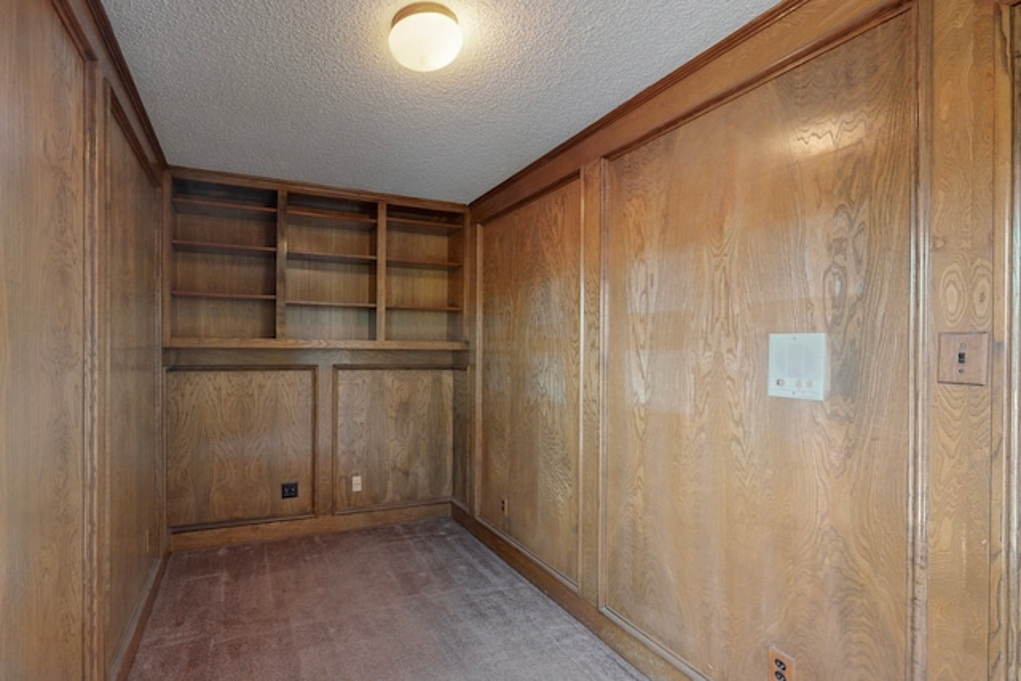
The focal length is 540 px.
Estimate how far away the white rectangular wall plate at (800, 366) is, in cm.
161.1
